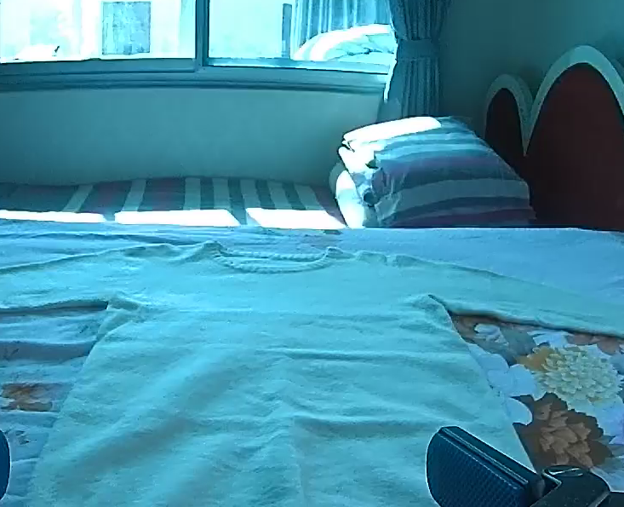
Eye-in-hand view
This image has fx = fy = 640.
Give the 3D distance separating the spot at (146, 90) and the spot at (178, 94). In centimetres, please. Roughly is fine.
Estimated: 12 centimetres.
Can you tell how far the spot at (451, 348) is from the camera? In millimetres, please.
That's 640 millimetres.
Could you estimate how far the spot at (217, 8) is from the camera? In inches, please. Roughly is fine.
It's roughly 93 inches from the lens.
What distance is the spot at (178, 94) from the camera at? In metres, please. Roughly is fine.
Somewhere near 2.35 metres.
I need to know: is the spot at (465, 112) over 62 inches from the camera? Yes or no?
yes
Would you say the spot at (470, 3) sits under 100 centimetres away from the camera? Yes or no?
no
